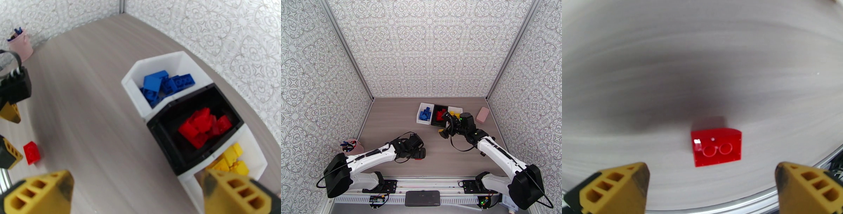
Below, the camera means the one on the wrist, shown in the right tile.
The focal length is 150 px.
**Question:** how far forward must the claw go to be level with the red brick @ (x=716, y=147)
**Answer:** 4.2 cm

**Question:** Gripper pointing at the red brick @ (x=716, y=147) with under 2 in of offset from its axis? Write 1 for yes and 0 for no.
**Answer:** 1

